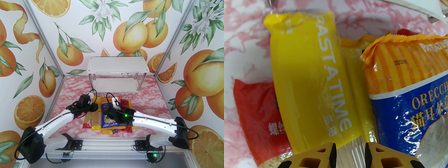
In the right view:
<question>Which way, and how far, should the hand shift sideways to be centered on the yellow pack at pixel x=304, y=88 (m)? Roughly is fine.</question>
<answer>Left 0.03 metres</answer>
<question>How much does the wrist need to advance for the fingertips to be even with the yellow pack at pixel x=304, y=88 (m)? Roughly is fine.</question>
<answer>~0.04 metres</answer>
